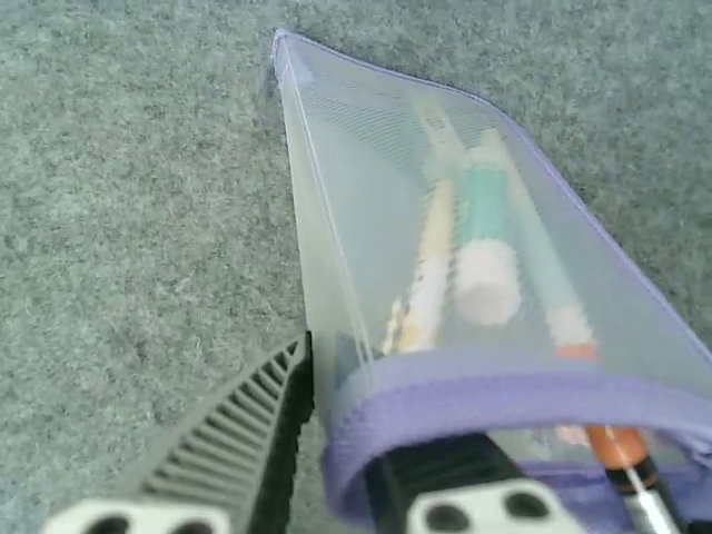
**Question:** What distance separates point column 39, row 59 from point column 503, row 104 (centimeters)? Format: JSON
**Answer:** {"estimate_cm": 23.6}

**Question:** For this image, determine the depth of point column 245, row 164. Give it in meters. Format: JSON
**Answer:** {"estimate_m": 0.255}

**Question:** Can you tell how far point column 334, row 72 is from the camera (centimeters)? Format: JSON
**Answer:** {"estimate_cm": 23.9}

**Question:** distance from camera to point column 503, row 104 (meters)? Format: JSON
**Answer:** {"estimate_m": 0.277}

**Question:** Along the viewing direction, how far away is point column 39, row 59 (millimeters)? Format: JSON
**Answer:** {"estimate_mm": 242}

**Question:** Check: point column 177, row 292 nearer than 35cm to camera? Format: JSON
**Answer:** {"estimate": true}

